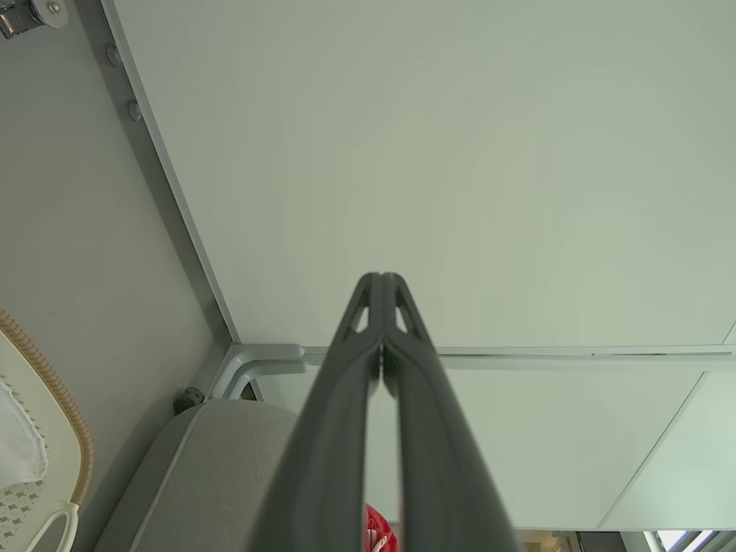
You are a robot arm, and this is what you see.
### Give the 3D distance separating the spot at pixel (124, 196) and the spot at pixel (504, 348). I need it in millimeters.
859 millimeters

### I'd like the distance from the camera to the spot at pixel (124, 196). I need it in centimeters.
65.9 centimeters

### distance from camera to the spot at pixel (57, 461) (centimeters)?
40.9 centimeters

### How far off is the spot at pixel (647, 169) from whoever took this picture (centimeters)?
59.7 centimeters

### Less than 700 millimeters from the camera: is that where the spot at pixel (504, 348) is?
no

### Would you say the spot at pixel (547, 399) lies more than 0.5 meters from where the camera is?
yes

